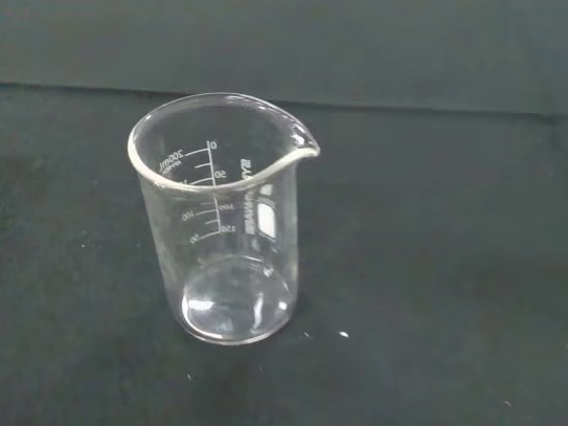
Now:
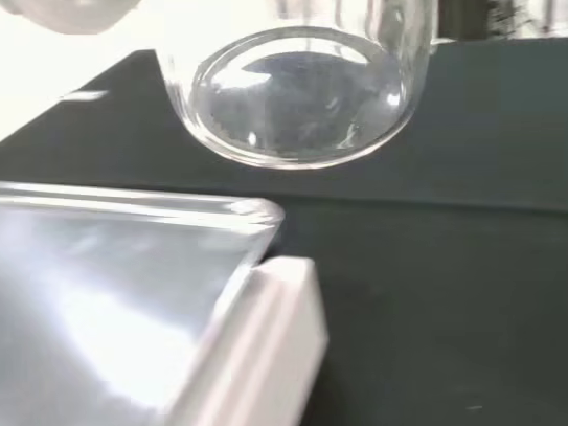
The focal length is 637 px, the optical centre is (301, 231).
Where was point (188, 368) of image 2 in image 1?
out of view
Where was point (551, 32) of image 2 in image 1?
out of view
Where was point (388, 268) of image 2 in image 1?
[56, 144]
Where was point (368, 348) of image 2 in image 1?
[16, 207]
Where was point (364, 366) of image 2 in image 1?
[7, 221]
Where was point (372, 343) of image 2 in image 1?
[21, 204]
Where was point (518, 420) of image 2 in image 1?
[112, 252]
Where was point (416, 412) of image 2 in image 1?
[37, 252]
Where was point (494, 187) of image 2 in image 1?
[171, 76]
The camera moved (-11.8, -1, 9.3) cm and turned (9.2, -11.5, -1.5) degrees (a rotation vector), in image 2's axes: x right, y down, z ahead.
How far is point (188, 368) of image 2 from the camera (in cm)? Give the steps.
Match in image 1: out of view, so can't triangulate
Depth by eye ≈ 19.9 cm
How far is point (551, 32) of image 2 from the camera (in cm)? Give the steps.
Match in image 1: out of view, so can't triangulate
Depth by eye ≈ 280.3 cm
